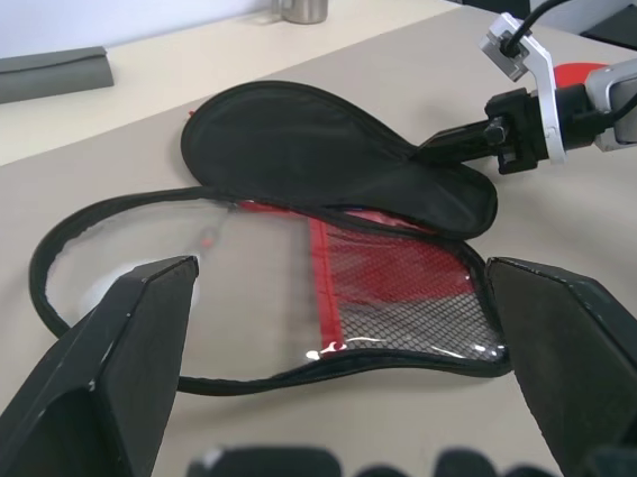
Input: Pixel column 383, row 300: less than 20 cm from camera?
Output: nope
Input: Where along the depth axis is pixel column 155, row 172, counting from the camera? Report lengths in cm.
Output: About 37.3 cm.
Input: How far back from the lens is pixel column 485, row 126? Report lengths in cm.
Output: Estimated at 35.1 cm.
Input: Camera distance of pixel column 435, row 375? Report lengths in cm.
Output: 23.0 cm.
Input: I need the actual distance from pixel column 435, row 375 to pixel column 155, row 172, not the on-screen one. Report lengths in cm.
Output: About 27.6 cm, straight-line.
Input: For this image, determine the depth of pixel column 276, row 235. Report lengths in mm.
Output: Estimated at 311 mm.
